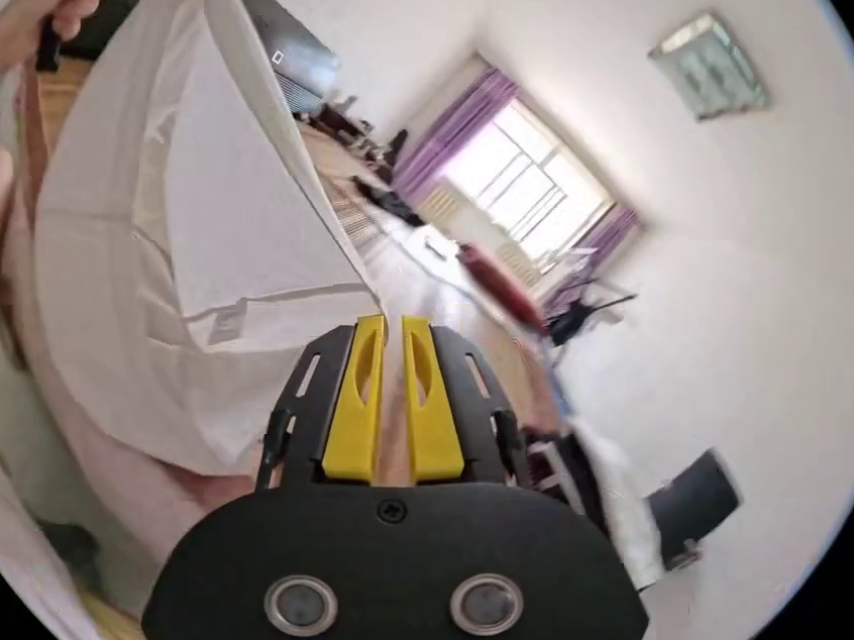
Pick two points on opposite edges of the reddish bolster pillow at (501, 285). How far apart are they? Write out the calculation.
Actual size ≈ 82.7 cm
Edges: (460, 245), (546, 329)
Size in pixels = √((546 − 460)² + (329 − 245)²) = 120 px
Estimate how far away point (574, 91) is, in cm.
297.7
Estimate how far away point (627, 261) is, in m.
3.983
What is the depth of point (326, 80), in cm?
205.0
